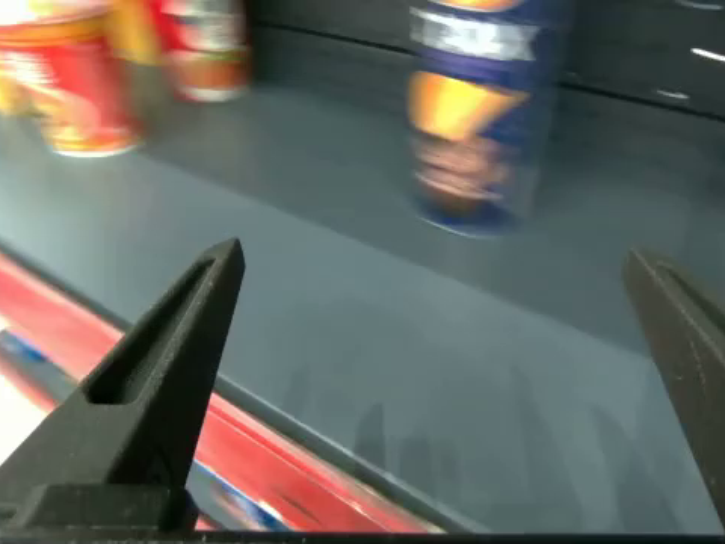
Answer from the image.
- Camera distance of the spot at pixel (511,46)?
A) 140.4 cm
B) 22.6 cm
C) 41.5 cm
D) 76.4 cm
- B
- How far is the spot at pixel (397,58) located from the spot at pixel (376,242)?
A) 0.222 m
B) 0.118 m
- A
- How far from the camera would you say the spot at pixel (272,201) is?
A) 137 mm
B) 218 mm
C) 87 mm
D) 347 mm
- D
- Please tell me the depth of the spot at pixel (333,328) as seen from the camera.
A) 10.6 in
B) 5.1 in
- A
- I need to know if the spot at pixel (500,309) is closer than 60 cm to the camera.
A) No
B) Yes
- B
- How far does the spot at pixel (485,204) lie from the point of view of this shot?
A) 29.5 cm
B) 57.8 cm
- A
